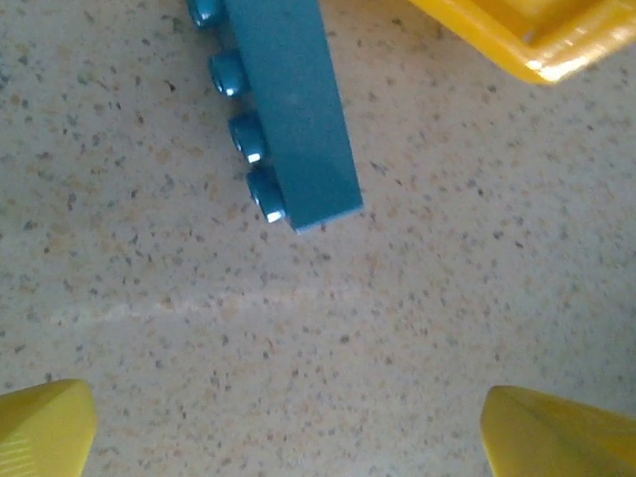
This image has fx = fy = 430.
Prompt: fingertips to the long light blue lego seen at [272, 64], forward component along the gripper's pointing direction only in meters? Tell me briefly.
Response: Estimated 0.033 m.

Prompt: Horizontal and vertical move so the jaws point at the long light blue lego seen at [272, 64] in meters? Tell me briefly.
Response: You'd go 0.004 m left and 0.066 m up.

